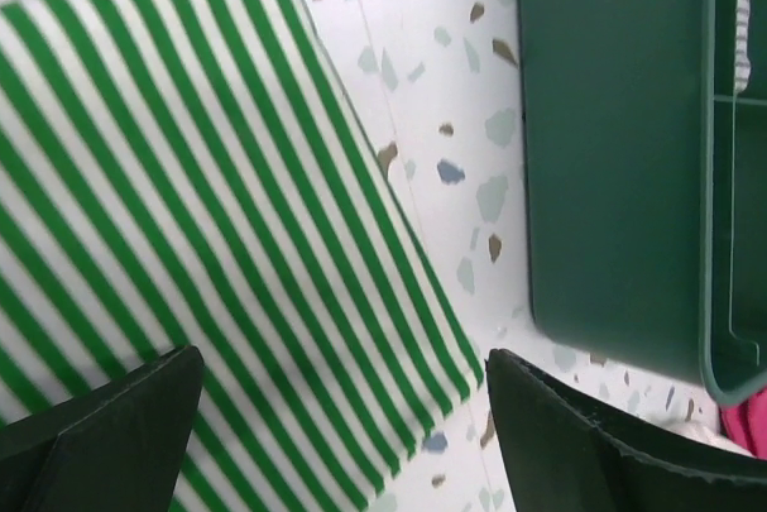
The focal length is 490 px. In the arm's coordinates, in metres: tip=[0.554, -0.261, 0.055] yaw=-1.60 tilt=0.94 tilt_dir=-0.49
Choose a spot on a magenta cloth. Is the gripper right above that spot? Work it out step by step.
Magenta cloth: at (746, 420)
Spot straight below the gripper: (310, 345)
Error right in the picture ≈ 0.363 m
Error up in the picture ≈ -0.091 m
Picture right, in the arm's axes = (cos(yaw), sin(yaw)) = (cos(-1.60), sin(-1.60)) = (-0.029, -1.000)
Picture up, in the arm's axes = (-sin(yaw), cos(yaw)) = (1.000, -0.029)
Move = error right × picture right + error up × picture up = 0.363 × (-0.029, -1.000) + (-0.091) × (1.000, -0.029) = (-0.102, -0.360) m
Target = tip + move = (0.554, -0.261) + (-0.102, -0.360) = (0.452, -0.621) m
Distance to move = √((-0.102)² + (-0.360)²) = 0.374 m
Lined up (within 0.02 m)? 0.374 ≥ 0.02, so no
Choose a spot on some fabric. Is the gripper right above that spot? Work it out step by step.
Fabric: at (173, 183)
Spot straight below the gripper: (310, 345)
Error right in the picture ≈ -0.044 m
Error up in the picture ≈ 0.051 m
Picture right, in the arm's axes = (cos(yaw), sin(yaw)) = (cos(-1.60), sin(-1.60)) = (-0.029, -1.000)
Picture up, in the arm's axes = (-sin(yaw), cos(yaw)) = (1.000, -0.029)
Move = error right × picture right + error up × picture up = -0.044 × (-0.029, -1.000) + 0.051 × (1.000, -0.029) = (0.052, 0.043) m
Target = tip + move = (0.554, -0.261) + (0.052, 0.043) = (0.606, -0.218) m
Distance to move = √(0.052² + 0.043²) = 0.067 m
Lined up (within 0.02 m)? 0.067 ≥ 0.02, so no
